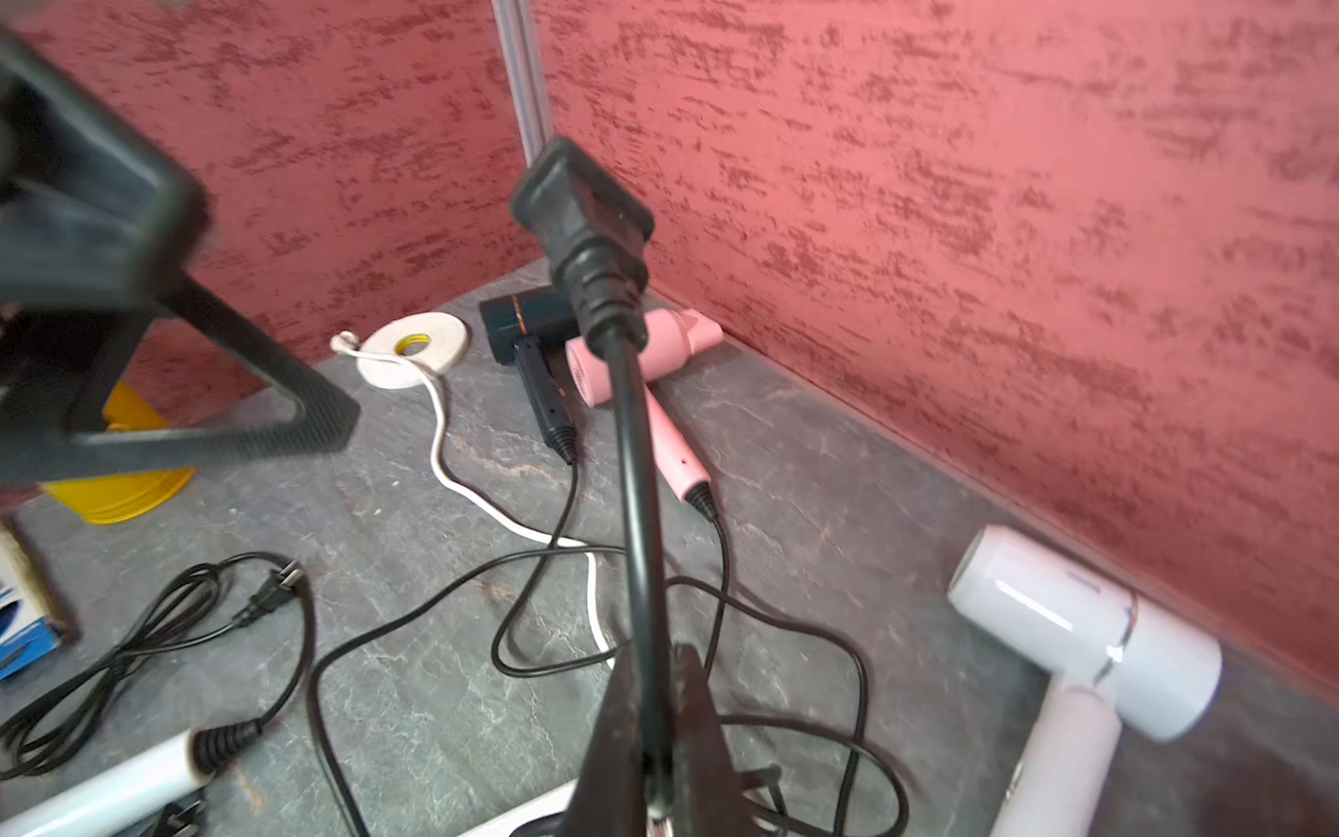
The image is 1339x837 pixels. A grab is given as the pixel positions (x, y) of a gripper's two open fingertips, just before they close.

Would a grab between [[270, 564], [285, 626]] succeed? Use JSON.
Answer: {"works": true}

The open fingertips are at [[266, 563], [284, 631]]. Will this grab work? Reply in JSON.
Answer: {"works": true}

